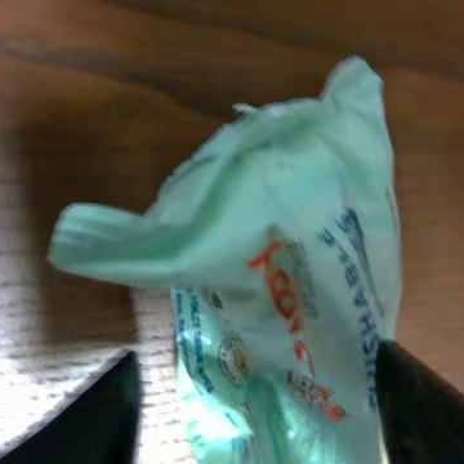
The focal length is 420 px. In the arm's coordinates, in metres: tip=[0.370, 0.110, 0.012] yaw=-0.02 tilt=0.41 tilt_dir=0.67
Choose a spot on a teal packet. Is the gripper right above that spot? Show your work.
Teal packet: pixel (266, 233)
Spot straight below the gripper: (248, 383)
Gap right in the image ~ 0.002 m
Gap up in the image ~ 0.035 m
Image right, in the arm's axes = (cos(yaw), sin(yaw)) = (cos(-0.02), sin(-0.02)) = (1.000, -0.020)
Image up, in the arm's axes = (-sin(yaw), cos(yaw)) = (0.020, 1.000)
Move = gap right * image right + gap up * image up = 0.002 * (1.000, -0.020) + 0.035 * (0.020, 1.000) = (0.003, 0.035) m
Goal = tip + move = (0.370, 0.110) + (0.003, 0.035) = (0.373, 0.145) m
Distance to move = sqrt(0.003**2 + 0.035**2) = 0.035 m
Lined up (within 0.02 m)? 0.035 >= 0.02, so no
